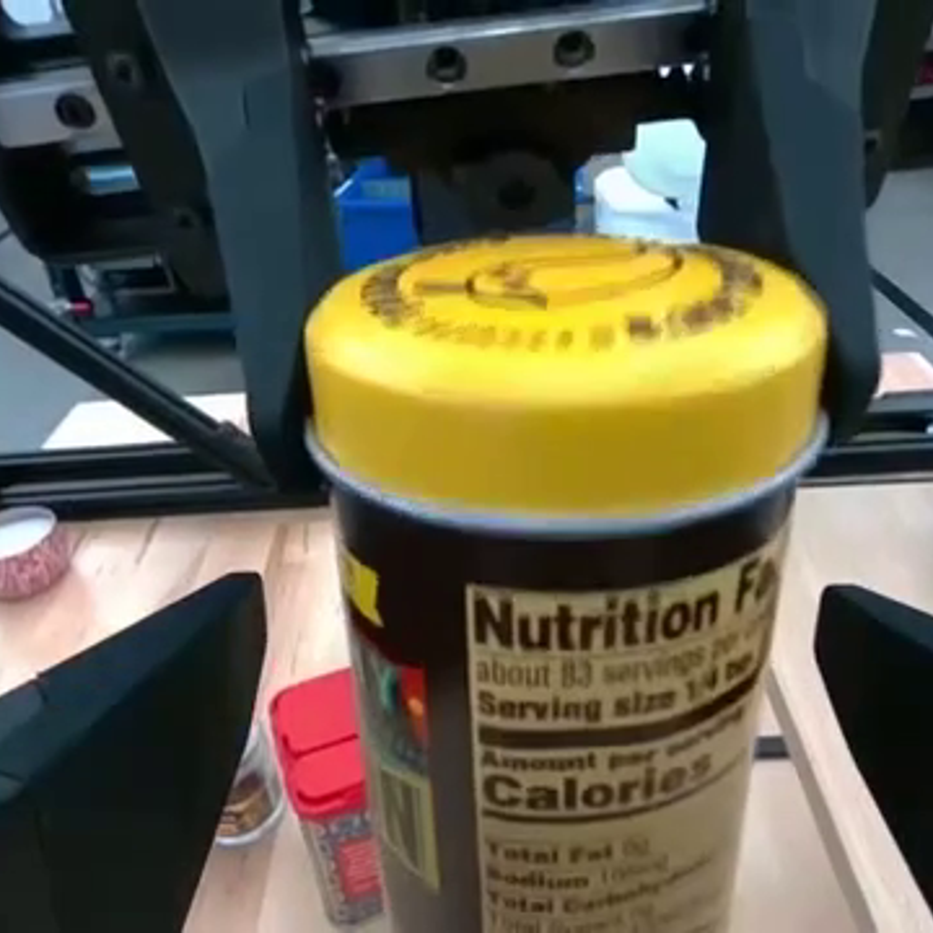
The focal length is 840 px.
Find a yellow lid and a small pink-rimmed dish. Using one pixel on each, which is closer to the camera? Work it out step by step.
Yellow lid: pixel (558, 374), depth ≈ 6.2 cm
Small pink-rimmed dish: pixel (16, 542), depth ≈ 53.4 cm
Compare the depths: 6.2 < 53.4
Answer: yellow lid
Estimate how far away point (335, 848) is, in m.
0.32
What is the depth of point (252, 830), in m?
0.38
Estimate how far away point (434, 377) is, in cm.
6.5
